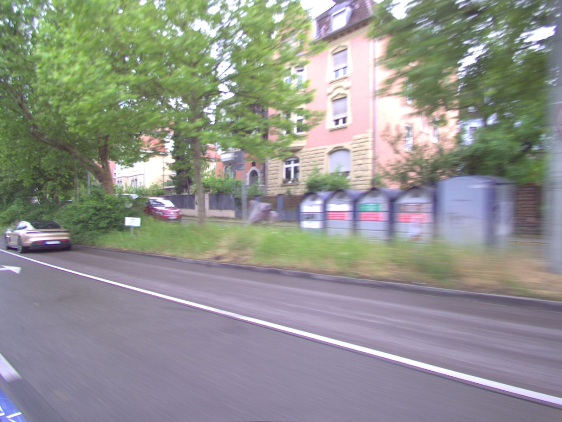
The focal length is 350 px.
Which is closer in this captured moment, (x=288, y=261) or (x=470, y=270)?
(x=470, y=270)

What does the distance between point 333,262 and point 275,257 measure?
1664 millimetres

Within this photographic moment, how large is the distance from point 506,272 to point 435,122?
4050mm

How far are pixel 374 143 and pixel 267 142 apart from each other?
1183cm

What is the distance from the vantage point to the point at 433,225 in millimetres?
7476

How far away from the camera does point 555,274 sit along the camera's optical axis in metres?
5.78

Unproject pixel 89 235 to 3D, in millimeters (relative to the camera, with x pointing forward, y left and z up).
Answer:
(16480, 9255, -1149)

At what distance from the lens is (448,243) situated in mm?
6777

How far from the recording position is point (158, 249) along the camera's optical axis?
12465 millimetres

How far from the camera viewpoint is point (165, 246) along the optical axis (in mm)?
12684

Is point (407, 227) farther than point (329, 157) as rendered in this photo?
No

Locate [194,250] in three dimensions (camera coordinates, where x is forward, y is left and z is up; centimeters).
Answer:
(1143, 285, -127)

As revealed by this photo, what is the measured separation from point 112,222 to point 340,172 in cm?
1248

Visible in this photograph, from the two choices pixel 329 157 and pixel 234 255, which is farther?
pixel 329 157

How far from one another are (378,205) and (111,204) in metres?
13.6

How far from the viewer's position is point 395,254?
7.41 metres

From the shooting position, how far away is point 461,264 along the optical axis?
6.44 meters

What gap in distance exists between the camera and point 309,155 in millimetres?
25079

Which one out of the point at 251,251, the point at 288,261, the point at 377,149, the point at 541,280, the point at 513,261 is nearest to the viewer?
the point at 541,280

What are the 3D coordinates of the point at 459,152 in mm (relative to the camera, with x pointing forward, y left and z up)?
(16380, -8126, 2592)

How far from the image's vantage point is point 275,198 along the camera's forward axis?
23.7 meters

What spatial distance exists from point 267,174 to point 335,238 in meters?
26.2

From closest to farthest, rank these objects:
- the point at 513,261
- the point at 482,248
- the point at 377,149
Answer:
the point at 513,261 → the point at 482,248 → the point at 377,149
